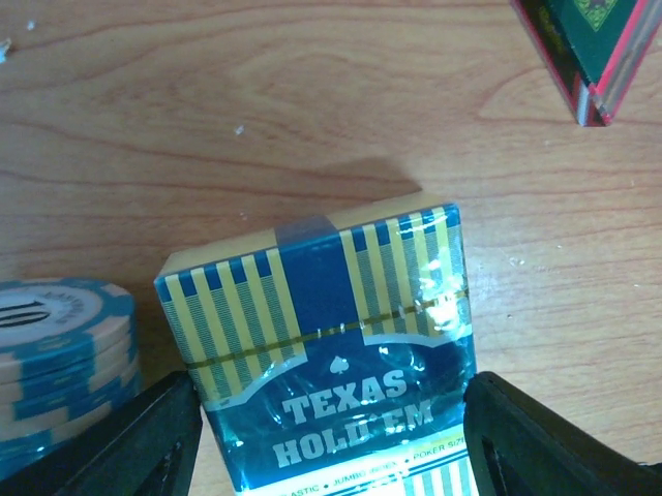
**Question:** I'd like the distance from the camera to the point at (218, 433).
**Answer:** I'd estimate 0.089 metres.

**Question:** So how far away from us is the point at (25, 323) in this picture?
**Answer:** About 0.072 metres.

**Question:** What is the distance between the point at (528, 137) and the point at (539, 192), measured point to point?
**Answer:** The distance is about 0.016 metres.

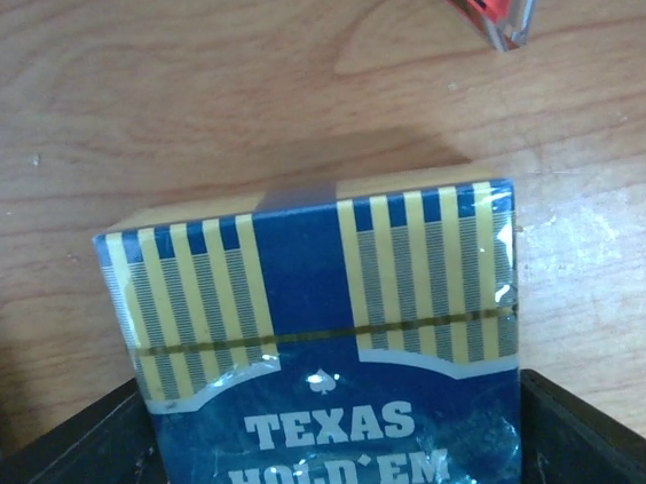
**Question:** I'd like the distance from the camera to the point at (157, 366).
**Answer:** I'd estimate 0.074 metres.

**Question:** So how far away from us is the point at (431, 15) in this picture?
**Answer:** About 0.077 metres.

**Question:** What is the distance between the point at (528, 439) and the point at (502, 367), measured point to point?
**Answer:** The distance is about 0.019 metres.

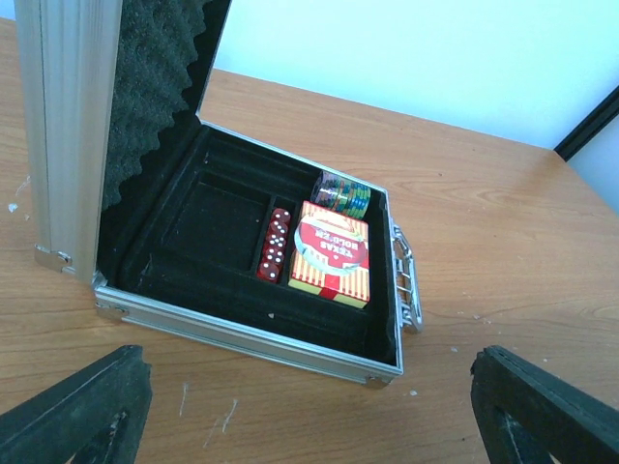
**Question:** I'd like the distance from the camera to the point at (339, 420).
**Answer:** I'd estimate 0.255 metres.

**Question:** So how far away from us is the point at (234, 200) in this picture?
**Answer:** About 0.350 metres.

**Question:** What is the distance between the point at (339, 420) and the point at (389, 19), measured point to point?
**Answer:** The distance is about 0.525 metres.

